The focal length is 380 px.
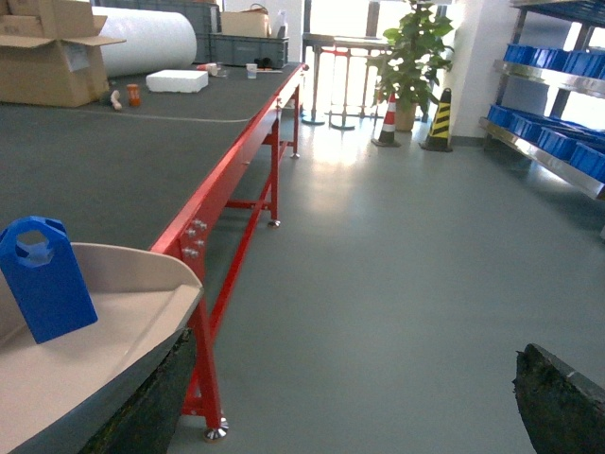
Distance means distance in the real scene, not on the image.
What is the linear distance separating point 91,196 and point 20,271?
63.9cm

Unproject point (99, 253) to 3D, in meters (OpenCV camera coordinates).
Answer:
(-0.189, 0.018, 0.340)

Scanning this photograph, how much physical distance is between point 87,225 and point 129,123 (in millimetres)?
737

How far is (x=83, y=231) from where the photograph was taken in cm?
71.9

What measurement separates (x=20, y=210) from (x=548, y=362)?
0.944 meters

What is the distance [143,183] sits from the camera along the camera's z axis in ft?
2.998

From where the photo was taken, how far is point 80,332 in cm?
30.7

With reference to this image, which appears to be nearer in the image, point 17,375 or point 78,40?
point 17,375

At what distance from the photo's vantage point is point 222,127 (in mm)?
1375

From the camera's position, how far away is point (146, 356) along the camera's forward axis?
9.3 centimetres

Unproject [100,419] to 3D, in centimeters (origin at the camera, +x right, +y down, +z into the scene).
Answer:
(-3.7, 3.3, 6.6)

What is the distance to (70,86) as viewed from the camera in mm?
1434

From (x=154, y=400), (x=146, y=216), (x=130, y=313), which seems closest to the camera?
(x=154, y=400)

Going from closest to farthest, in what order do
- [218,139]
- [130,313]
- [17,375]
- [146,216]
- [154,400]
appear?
1. [154,400]
2. [17,375]
3. [130,313]
4. [146,216]
5. [218,139]

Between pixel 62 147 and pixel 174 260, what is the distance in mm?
993

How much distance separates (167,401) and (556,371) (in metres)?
0.087

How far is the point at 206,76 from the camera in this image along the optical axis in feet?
6.904

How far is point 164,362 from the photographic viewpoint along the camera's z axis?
0.084m

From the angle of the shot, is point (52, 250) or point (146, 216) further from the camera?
point (146, 216)

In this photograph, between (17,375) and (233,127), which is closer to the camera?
(17,375)

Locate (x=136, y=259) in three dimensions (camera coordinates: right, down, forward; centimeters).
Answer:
(-15.6, 2.4, 34.2)

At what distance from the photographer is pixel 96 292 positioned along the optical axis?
0.348m

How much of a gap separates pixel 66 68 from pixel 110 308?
1.470m
